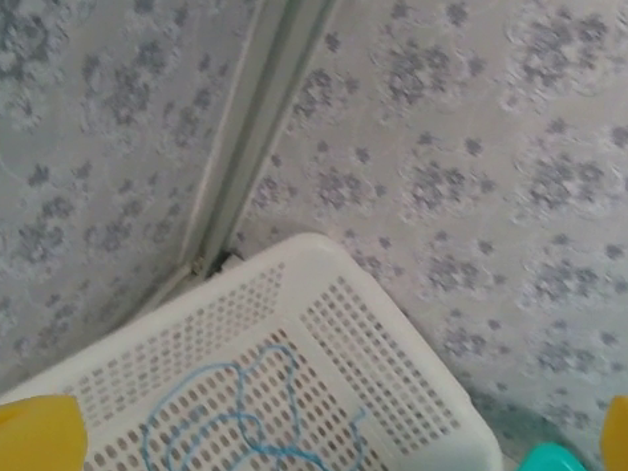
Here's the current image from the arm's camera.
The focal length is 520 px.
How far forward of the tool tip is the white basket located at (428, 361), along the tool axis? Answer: 285 mm.
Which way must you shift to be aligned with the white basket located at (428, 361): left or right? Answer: Right.
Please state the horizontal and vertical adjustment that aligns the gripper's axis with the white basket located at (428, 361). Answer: Right: 75 mm, down: 222 mm.
